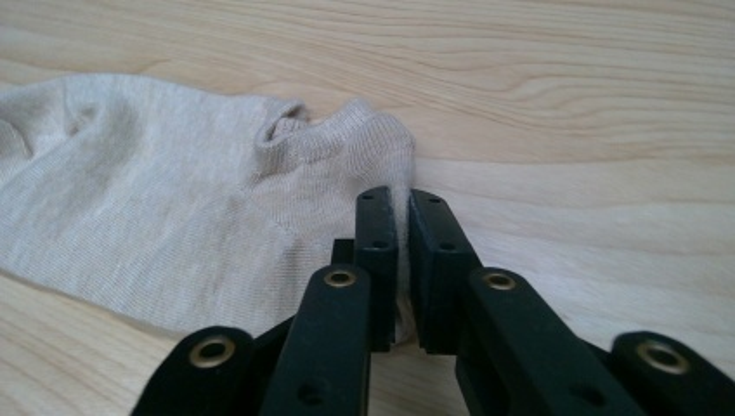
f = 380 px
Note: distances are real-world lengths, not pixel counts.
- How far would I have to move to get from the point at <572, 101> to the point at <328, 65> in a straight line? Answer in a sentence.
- The real-world distance between the point at <572, 101> and the point at <328, 65> is approximately 9.3 cm.
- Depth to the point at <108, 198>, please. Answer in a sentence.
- In camera coordinates, the point at <108, 198> has a depth of 11.3 cm.
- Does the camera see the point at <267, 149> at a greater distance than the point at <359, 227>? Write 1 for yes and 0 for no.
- 1
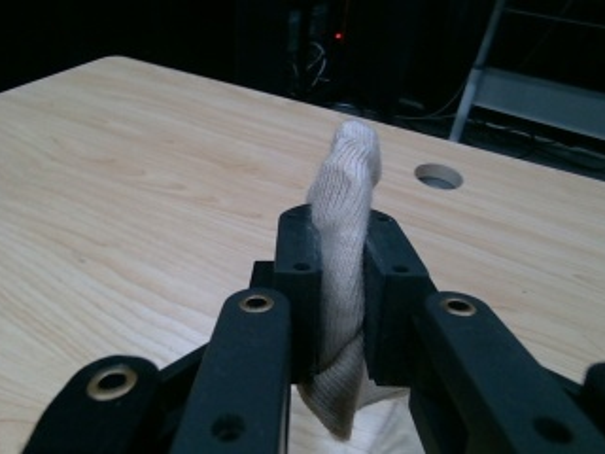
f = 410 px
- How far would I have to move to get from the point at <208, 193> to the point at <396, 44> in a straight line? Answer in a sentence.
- The real-world distance between the point at <208, 193> and the point at <396, 44> is approximately 138.3 cm.
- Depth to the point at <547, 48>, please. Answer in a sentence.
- In camera coordinates, the point at <547, 48> has a depth of 139.4 cm.
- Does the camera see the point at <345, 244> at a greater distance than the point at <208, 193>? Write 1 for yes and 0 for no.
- 0
